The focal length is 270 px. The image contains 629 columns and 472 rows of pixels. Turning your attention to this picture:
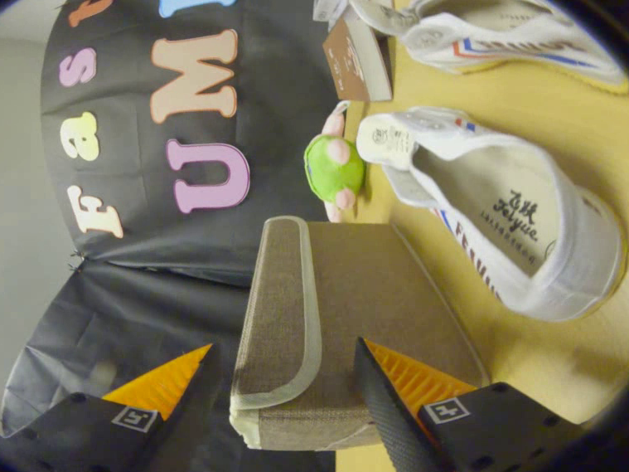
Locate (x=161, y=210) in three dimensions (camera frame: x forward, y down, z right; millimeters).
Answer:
(1065, -135, -674)

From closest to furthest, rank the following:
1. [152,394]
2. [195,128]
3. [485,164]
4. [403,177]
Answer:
1. [152,394]
2. [485,164]
3. [403,177]
4. [195,128]

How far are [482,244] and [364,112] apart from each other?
465 millimetres

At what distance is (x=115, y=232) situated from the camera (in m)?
1.165

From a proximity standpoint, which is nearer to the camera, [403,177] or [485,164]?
[485,164]

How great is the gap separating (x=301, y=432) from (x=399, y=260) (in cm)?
20.8

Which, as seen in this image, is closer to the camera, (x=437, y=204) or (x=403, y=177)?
(x=437, y=204)

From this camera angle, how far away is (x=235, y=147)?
0.877 meters

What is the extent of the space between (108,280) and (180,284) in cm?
45.0

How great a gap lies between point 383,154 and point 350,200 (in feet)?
0.818

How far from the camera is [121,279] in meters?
1.129

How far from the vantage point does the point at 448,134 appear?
0.377ft

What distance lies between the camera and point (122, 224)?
1130 mm

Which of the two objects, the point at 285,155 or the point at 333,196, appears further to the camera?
the point at 285,155

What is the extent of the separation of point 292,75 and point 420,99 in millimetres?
613

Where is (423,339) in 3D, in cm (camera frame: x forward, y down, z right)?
(17.4, 8.5, 8.1)

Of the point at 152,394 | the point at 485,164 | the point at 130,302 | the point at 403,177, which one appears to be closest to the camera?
the point at 152,394

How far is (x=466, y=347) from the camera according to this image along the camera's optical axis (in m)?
0.168

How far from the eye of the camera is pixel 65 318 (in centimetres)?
85.2

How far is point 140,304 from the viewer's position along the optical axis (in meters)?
1.020

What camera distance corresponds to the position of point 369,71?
31.5 cm

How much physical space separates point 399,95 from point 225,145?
715 mm

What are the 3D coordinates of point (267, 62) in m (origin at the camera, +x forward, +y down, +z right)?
(0.676, -0.622, -0.131)
